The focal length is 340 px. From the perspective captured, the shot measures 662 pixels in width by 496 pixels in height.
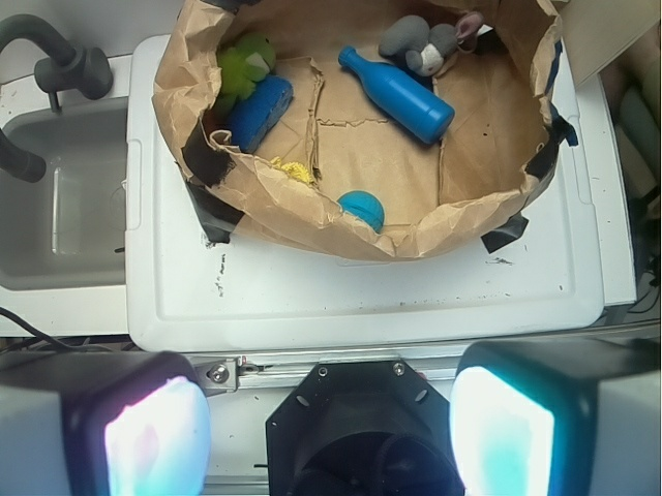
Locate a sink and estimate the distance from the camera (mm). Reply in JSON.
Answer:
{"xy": [62, 196], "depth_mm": 382}

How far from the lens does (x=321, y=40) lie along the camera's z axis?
0.295 m

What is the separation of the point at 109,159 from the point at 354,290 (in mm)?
319

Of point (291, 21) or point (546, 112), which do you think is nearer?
point (546, 112)

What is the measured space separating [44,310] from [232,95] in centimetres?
27.3

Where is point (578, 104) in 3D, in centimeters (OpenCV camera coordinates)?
(24.3, -13.7, 29.2)

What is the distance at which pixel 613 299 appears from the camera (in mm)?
276

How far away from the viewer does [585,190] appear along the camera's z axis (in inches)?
11.11

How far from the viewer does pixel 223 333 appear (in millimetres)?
281

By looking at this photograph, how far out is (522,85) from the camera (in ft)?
0.883

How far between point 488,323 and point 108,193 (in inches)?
16.22

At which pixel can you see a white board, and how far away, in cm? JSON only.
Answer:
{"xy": [414, 289], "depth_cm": 27.7}

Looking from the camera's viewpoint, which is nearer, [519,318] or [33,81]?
[519,318]

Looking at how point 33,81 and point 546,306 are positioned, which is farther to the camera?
point 33,81

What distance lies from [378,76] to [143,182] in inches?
8.64

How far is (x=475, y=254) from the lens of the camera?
278 mm

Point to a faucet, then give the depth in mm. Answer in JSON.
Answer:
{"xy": [62, 62], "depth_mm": 275}

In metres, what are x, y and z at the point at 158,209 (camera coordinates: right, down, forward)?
(-0.136, -0.038, 0.294)

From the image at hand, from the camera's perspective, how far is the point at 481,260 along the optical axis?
0.911 feet

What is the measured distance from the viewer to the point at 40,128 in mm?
333

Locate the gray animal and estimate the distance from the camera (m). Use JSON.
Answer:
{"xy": [424, 40], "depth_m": 0.256}
